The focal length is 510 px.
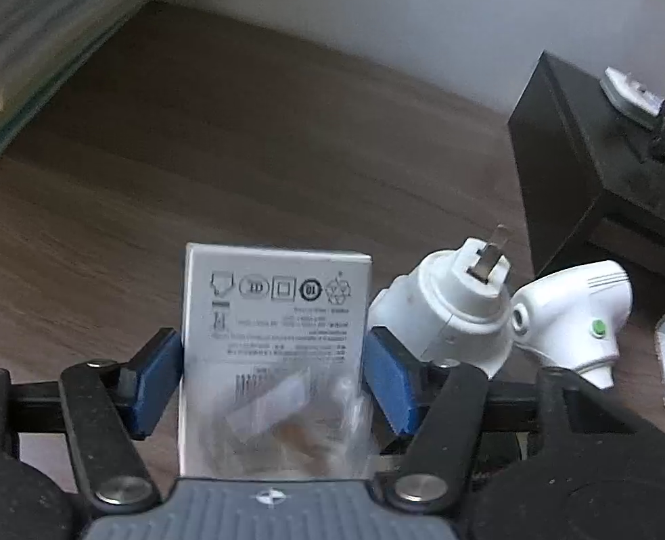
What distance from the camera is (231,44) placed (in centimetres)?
37.2

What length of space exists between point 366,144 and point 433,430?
274 millimetres

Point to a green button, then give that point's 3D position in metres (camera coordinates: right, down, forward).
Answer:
[599, 328], at (0.127, 0.030, 0.215)

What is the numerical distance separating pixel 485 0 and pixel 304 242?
282mm

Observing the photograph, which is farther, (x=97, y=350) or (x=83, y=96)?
(x=83, y=96)

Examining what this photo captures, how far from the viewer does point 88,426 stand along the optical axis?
0.076 metres

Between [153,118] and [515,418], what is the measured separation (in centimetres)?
27.0

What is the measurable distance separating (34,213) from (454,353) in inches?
7.92

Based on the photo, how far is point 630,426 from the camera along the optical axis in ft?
0.251

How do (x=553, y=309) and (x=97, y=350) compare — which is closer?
(x=97, y=350)

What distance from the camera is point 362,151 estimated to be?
1.062 feet

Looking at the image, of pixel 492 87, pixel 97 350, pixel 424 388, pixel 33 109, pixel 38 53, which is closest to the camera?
pixel 424 388

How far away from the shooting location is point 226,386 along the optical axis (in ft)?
0.430

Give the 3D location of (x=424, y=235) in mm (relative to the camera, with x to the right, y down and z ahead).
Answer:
(53, -19, 287)

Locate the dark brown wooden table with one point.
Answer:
(154, 141)

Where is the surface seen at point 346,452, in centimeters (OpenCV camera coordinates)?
(0.4, 4.8, 12.6)

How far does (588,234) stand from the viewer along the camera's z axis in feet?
0.853

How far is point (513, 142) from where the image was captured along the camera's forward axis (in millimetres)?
394

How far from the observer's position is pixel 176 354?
13.1 centimetres
